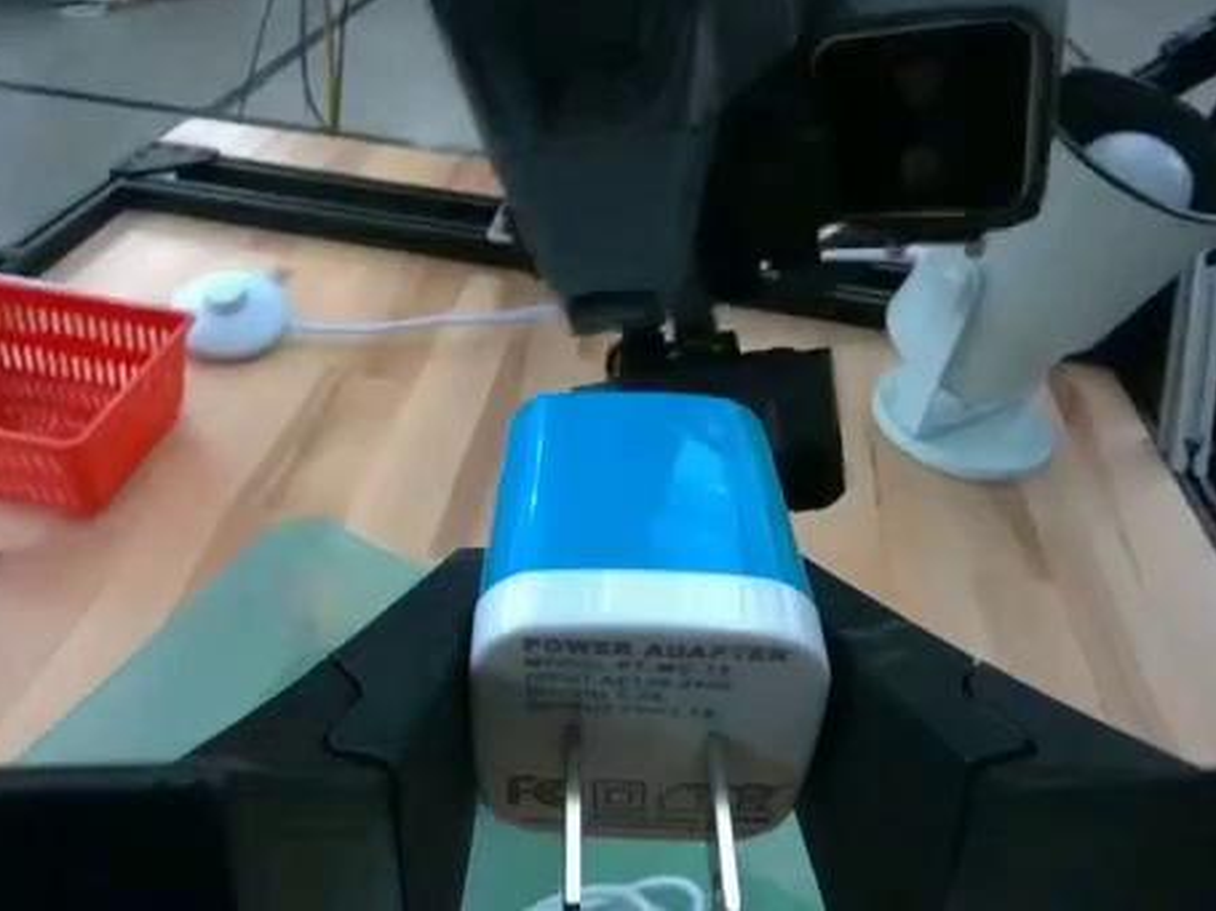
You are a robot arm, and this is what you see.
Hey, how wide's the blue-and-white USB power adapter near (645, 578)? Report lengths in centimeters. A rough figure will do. 3 cm
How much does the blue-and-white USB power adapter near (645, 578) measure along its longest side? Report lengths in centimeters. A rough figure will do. 4 cm
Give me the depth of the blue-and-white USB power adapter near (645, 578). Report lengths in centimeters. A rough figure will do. 7 cm
